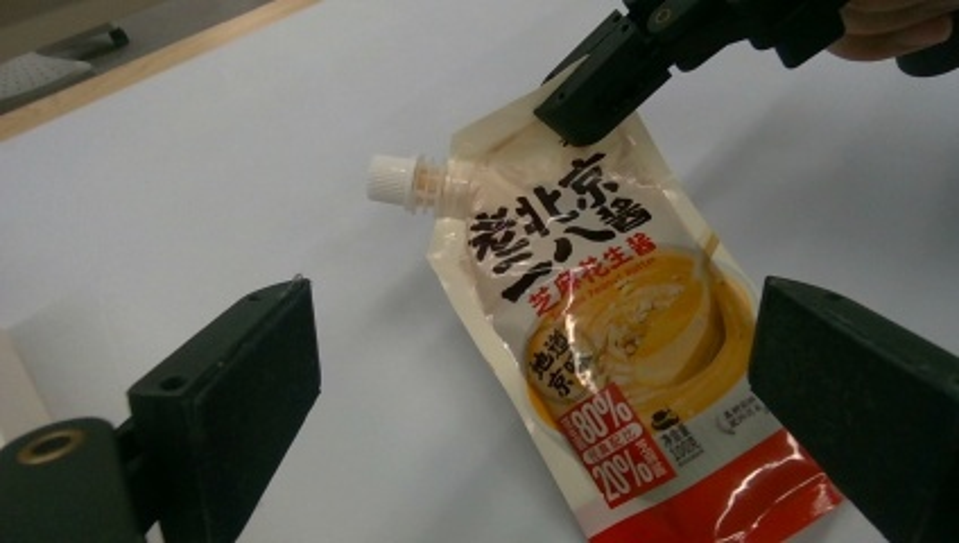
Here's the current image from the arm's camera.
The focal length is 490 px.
> How far is it from the glossy sauce pouch located at (600, 292) over to the white ribbed cap located at (390, 168)?
[A] 4.2 cm [B] 8.6 cm
[B]
> Give me the width of the white ribbed cap located at (390, 168), please.
1.6 cm.
